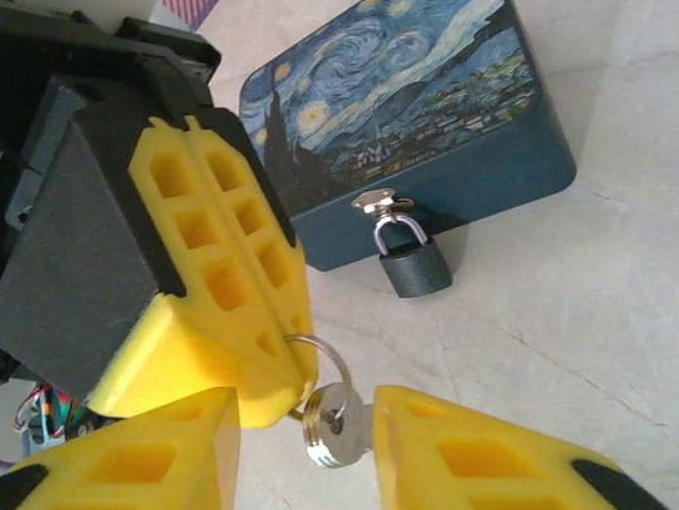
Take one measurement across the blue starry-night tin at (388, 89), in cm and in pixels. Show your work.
True span ≈ 14.2 cm
Opposite edges: (355, 4), (443, 231)
Span in the image = √((443 − 355)² + (231 − 4)²) = 243 px
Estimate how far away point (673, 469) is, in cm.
18.4
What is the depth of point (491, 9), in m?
0.225
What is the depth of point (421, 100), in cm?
23.2
